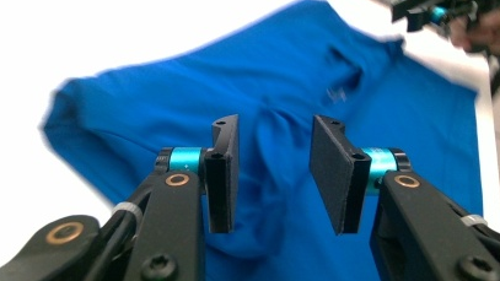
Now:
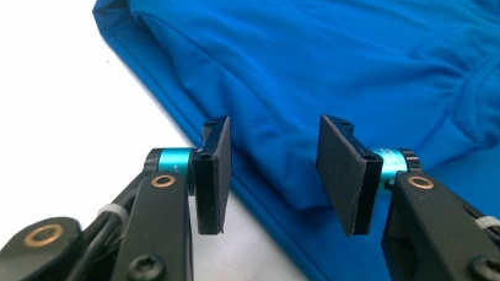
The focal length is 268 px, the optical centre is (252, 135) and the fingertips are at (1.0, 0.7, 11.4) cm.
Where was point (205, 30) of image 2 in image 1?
[156, 133]
